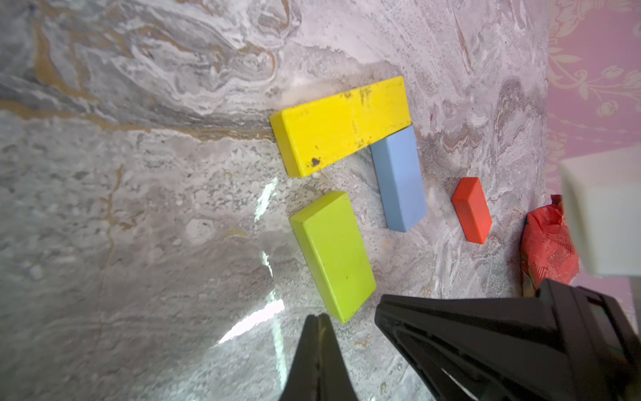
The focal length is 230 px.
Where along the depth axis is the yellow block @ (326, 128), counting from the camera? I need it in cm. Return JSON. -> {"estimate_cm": 10.7}
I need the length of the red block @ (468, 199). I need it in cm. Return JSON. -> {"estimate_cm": 6.6}
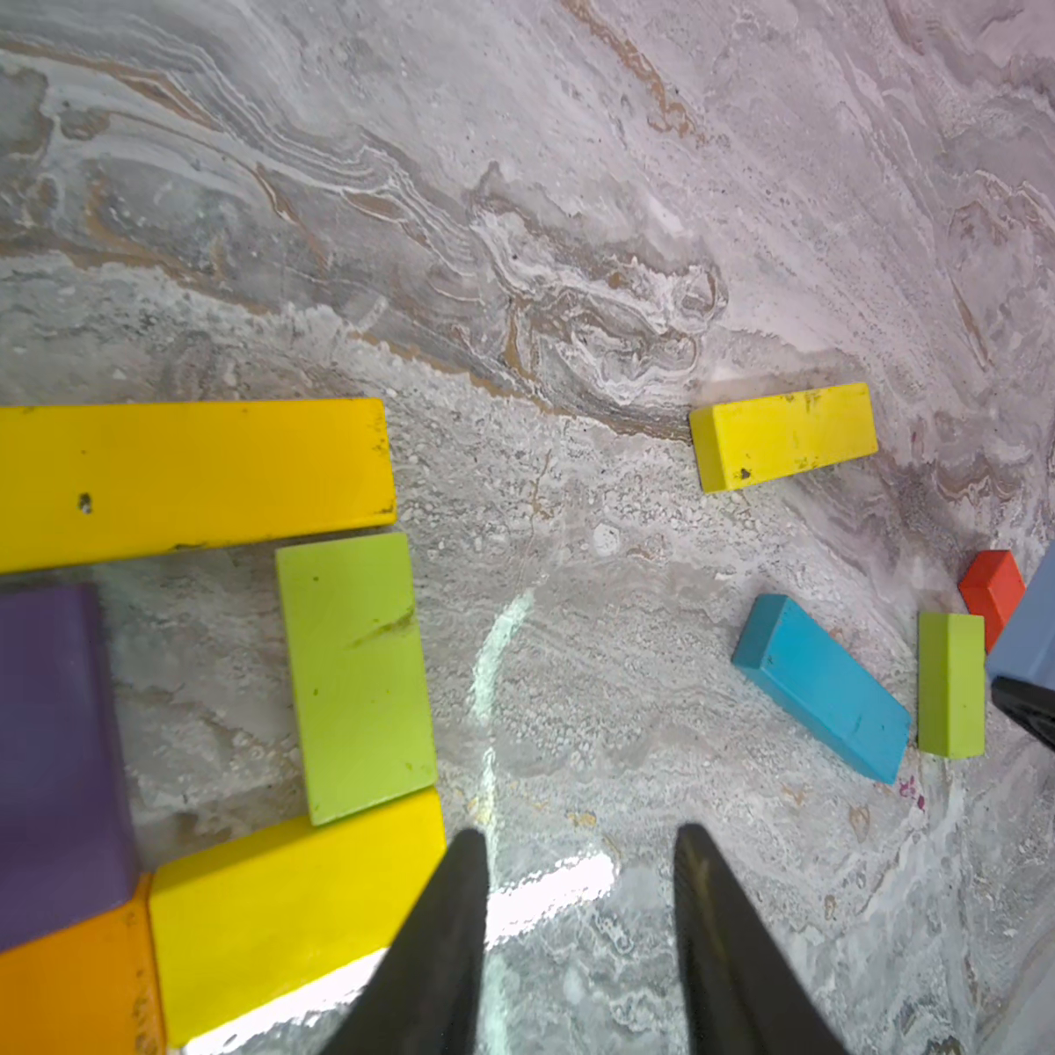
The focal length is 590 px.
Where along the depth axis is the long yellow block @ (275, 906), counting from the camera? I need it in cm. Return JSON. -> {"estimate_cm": 12.9}
